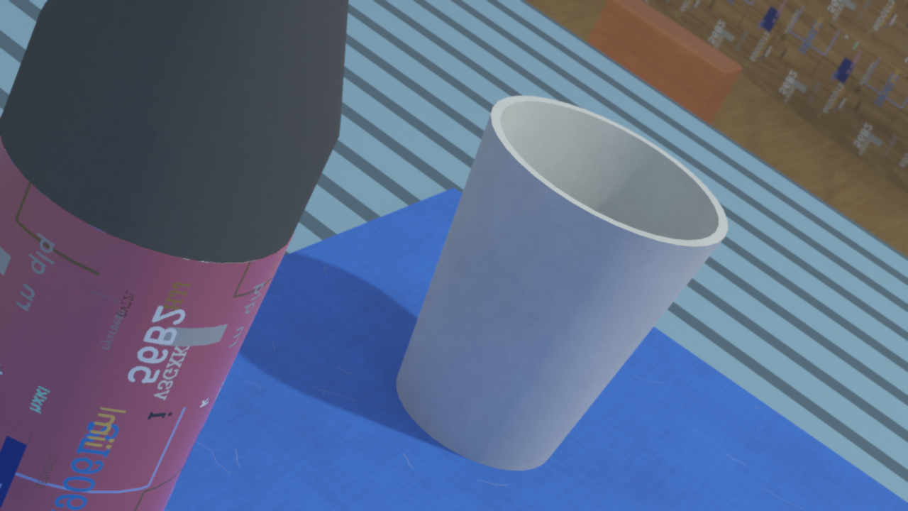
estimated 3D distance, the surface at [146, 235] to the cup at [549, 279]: 7.7 in.
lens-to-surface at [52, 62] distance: 12.3 in.
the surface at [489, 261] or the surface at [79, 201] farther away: The surface at [489, 261].
